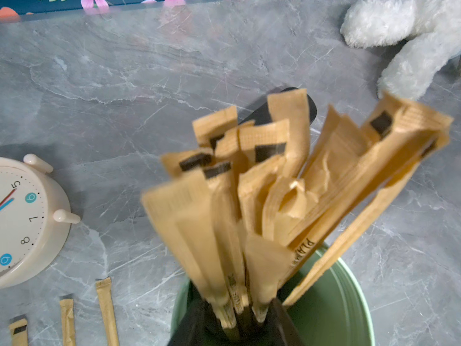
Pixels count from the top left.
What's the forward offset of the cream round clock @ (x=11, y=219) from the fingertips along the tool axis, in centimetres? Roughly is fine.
11cm
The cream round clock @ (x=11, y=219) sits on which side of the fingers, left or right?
left
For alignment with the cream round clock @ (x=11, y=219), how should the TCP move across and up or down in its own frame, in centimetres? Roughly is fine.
23cm to the left; 3cm down
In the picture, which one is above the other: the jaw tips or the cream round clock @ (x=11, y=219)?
the cream round clock @ (x=11, y=219)
